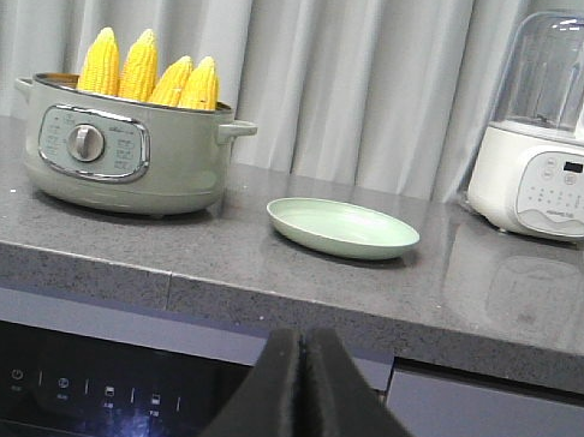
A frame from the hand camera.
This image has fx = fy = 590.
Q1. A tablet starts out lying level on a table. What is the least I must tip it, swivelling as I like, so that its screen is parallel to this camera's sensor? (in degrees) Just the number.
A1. 75

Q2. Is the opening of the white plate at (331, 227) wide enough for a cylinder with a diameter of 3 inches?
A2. yep

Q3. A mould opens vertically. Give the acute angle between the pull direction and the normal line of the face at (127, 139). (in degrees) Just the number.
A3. 81

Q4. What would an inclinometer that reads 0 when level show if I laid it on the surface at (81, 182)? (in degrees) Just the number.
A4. 74

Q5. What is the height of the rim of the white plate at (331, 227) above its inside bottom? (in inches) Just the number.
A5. 1

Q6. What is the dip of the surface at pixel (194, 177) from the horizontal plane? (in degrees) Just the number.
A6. 87

